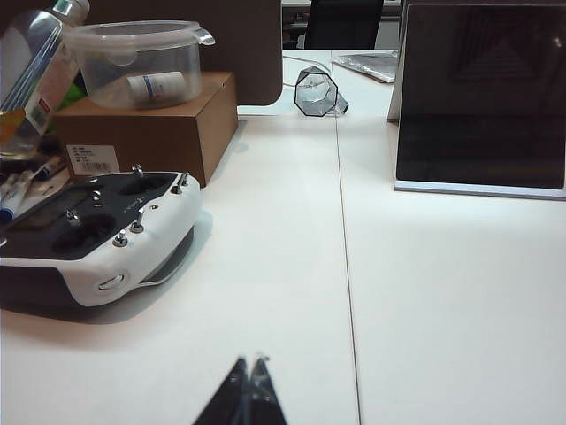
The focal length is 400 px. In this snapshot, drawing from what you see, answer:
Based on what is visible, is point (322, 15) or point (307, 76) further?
point (322, 15)

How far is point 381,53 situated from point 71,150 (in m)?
0.913

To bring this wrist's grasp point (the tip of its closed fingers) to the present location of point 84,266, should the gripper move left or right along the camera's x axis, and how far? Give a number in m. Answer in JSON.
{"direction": "left", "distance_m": 0.137}

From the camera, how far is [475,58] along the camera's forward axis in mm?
495

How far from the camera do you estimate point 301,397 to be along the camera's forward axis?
261 millimetres

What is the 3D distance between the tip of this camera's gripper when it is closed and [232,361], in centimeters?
18.5

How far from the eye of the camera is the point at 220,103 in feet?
1.871

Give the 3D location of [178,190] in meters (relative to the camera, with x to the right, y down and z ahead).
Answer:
(-0.104, -0.022, 0.374)

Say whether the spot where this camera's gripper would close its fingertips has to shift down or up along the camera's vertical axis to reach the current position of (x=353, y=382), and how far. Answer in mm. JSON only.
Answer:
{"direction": "down", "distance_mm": 69}

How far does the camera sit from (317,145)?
62.2cm

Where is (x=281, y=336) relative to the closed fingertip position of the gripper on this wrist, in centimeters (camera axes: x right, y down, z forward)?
(0.5, 4.8, 19.0)

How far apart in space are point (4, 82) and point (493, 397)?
0.550 meters

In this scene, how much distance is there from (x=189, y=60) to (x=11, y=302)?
32.4cm

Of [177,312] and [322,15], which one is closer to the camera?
[177,312]

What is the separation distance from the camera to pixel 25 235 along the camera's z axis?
0.327 metres

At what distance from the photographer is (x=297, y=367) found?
0.920ft

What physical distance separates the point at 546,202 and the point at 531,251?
11.1cm

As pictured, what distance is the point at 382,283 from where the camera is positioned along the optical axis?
0.351 m

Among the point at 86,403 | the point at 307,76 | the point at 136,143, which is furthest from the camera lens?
the point at 307,76

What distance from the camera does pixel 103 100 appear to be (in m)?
0.481

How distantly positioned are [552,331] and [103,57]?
0.506 meters

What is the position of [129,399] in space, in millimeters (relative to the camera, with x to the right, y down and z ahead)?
(-104, 121, 263)

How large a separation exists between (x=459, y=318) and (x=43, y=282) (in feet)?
1.040

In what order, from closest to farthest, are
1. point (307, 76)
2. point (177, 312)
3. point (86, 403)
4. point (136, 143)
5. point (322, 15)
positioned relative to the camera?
point (86, 403)
point (177, 312)
point (136, 143)
point (307, 76)
point (322, 15)

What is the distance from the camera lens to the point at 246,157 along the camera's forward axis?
1.929ft

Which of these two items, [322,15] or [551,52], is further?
[322,15]

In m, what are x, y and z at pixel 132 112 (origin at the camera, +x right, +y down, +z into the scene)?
(-0.184, -0.119, 0.470)
